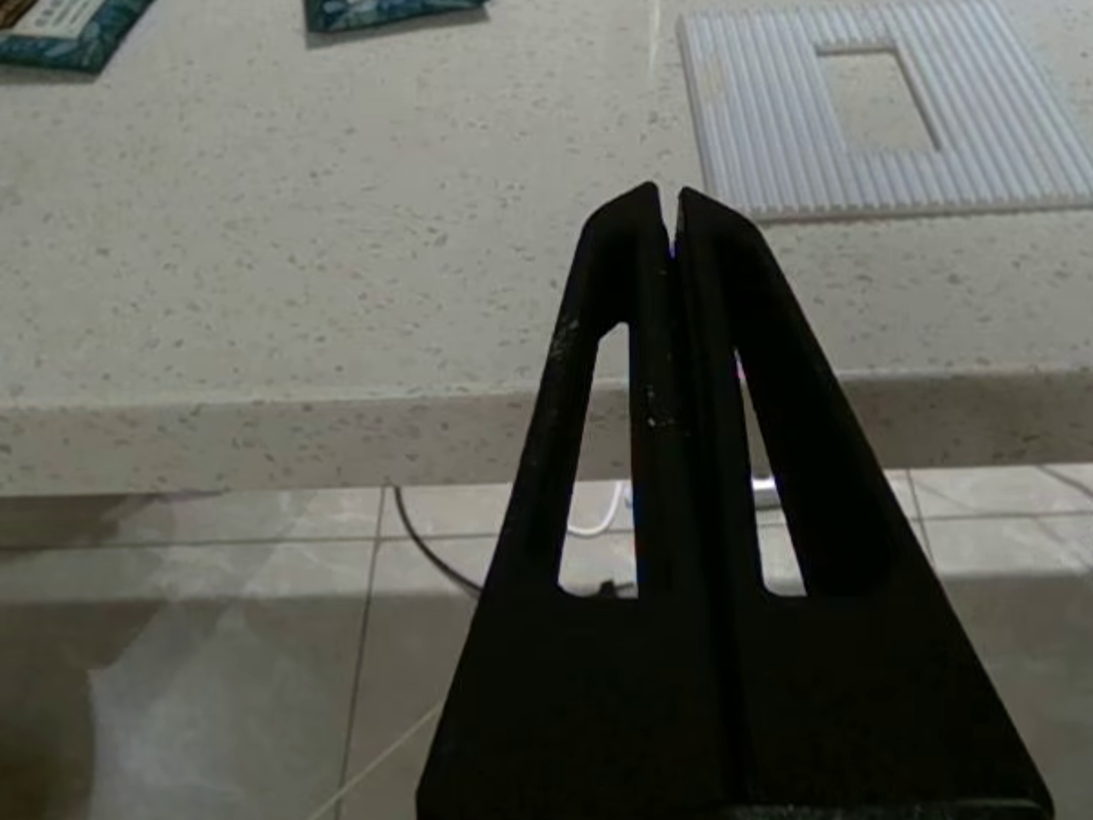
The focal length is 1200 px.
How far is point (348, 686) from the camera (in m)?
1.185
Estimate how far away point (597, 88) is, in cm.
42.5
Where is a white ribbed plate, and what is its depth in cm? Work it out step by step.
Location: (1006, 160)
Opposite edges: (694, 119), (1061, 101)
Span in pixels = √((1061 − 694)² + (119 − 101)²) = 367 px
Real span ≈ 12.4 cm
Depth = focal length × real span ÷ span in pixels = 1200 × 12.4 ÷ 367 = 40.5 cm
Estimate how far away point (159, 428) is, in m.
0.310
